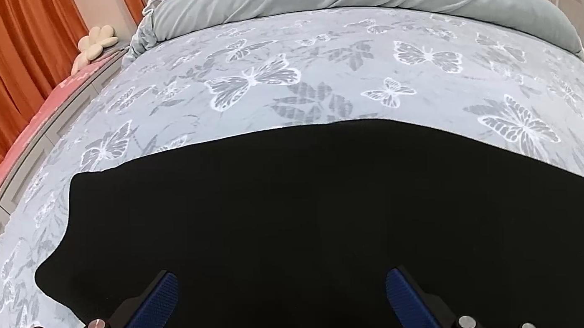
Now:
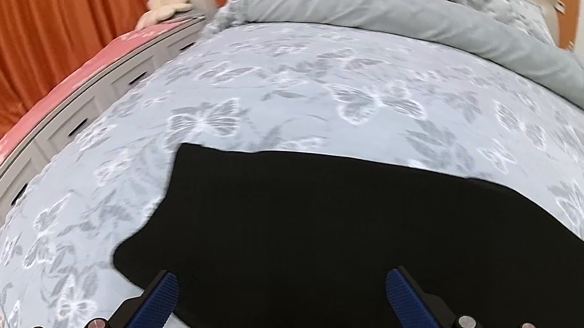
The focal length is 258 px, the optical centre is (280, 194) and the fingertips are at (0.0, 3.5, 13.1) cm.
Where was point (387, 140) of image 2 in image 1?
[250, 115]
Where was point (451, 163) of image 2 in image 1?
[320, 116]
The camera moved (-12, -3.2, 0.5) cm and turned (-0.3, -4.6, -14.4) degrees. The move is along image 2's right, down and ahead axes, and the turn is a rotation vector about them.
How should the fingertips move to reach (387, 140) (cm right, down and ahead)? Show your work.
Same point in image 1: (250, 115)
Lens distortion: too large to triangulate
Estimated depth ≈ 29.4 cm
Right of the camera ≈ 13.2 cm
Down from the camera ≈ -6.7 cm
From the fingertips = (right, down, depth) - fingertips = (13.2, -6.7, 29.4) - (0.0, 3.5, 13.1) = (13.2, -10.2, 16.3) cm
Between the fingers? no
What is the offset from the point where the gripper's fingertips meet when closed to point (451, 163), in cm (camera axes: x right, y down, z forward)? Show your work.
Same point in image 1: (320, 116)
Lens distortion: too large to triangulate
Estimated depth ≈ 25.8 cm
Right of the camera ≈ 20.5 cm
Down from the camera ≈ -3.8 cm
From the fingertips = (right, down, depth) - fingertips = (20.5, -3.8, 25.8) - (0.0, 3.5, 13.1) = (20.5, -7.3, 12.7) cm
Between the fingers? no
